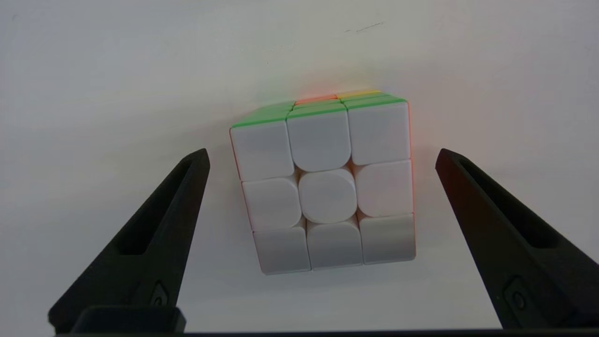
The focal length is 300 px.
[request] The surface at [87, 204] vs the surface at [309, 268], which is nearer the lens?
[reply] the surface at [309, 268]
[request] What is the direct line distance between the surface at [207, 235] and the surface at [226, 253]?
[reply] 0.015m
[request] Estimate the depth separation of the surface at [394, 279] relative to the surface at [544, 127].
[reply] 0.029m
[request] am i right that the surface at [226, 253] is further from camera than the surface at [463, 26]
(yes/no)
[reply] yes
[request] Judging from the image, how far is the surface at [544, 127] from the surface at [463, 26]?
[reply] 0.063m
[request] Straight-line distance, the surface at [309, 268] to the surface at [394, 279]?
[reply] 0.084m
